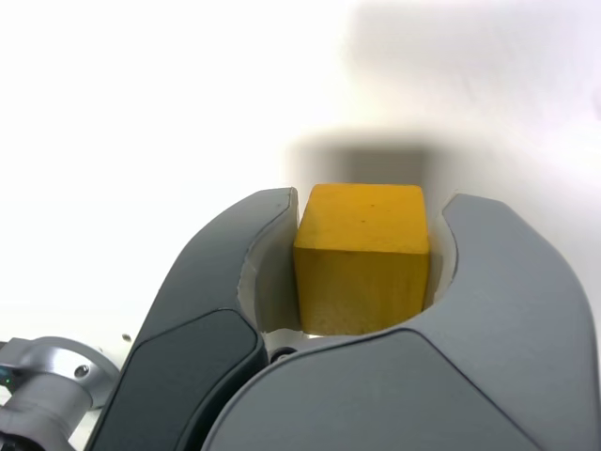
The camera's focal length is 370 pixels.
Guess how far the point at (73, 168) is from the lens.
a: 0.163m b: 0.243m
b: 0.243m
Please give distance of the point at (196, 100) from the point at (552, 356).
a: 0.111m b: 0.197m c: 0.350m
b: 0.197m
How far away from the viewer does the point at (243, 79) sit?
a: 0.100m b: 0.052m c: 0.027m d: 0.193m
d: 0.193m
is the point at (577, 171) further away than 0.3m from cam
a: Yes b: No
b: No
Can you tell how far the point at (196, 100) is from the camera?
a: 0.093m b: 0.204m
b: 0.204m
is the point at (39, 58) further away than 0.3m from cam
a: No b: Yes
a: No
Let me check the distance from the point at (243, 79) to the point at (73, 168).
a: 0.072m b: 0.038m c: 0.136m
c: 0.136m
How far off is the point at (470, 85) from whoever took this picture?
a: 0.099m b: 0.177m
b: 0.177m
